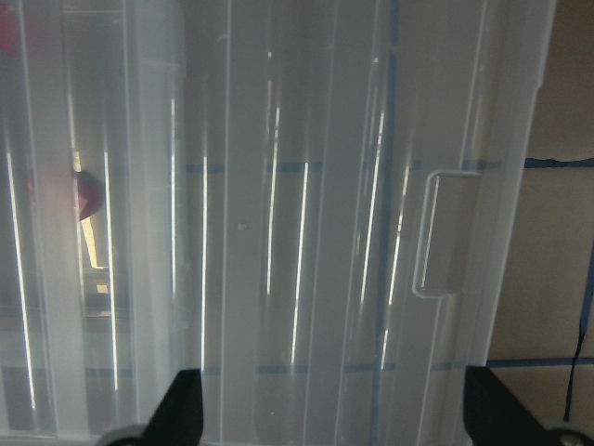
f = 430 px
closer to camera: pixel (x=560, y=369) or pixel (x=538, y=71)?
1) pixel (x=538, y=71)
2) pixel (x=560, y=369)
1
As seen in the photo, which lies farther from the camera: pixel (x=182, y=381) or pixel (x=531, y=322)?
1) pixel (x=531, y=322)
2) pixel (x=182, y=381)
1
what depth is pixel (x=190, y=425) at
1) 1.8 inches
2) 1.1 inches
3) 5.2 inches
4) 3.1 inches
3
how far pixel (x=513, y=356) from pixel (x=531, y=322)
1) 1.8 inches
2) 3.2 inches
1
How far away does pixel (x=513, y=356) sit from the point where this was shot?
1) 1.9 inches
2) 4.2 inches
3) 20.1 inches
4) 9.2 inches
3
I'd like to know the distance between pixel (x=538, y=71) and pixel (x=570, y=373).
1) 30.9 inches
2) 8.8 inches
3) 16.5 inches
3
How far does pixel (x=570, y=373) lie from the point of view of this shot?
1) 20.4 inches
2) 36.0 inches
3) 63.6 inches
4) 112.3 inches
1
